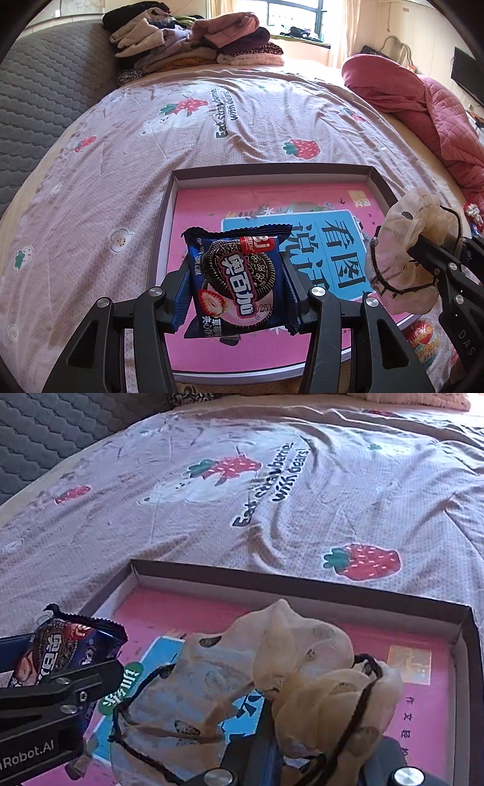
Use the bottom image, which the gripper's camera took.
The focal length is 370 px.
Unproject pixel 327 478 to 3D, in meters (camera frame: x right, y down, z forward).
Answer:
(0.111, -0.153, 0.469)

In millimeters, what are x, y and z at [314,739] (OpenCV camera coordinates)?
(18, 38, 86)

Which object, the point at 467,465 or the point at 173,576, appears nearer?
the point at 173,576

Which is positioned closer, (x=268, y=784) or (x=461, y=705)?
(x=268, y=784)

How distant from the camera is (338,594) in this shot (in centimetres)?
26.9

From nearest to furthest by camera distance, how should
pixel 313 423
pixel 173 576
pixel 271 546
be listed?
1. pixel 173 576
2. pixel 271 546
3. pixel 313 423

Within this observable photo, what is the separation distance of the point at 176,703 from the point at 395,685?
0.076 meters

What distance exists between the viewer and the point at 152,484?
523 mm

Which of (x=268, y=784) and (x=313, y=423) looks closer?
(x=268, y=784)

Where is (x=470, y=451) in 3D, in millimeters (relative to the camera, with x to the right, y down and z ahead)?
(381, -251, 507)

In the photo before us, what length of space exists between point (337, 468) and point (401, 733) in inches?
15.58

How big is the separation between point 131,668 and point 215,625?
7.5 centimetres

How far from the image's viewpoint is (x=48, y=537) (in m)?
0.465

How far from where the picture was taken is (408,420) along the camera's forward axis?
2.015ft

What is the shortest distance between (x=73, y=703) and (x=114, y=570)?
0.800 feet

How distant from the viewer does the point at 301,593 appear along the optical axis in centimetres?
28.1

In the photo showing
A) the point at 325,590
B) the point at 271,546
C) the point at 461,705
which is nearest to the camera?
the point at 461,705

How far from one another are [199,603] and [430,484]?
0.340 meters

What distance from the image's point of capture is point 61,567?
39.9 centimetres

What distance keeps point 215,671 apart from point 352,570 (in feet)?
0.765

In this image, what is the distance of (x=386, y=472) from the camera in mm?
465

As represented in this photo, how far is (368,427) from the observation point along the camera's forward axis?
2.057 ft

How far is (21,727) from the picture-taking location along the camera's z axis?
101mm
